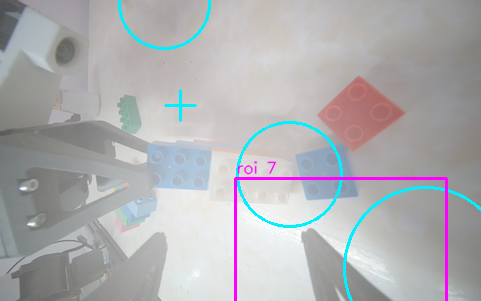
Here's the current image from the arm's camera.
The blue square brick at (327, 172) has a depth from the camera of 0.119 m.
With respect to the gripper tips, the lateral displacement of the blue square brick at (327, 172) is 0.064 m right.
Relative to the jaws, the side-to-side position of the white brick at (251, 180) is 0.012 m right.
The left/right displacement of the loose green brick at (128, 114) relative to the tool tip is 0.208 m left.
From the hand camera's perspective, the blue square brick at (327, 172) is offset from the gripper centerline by 0.019 m up.
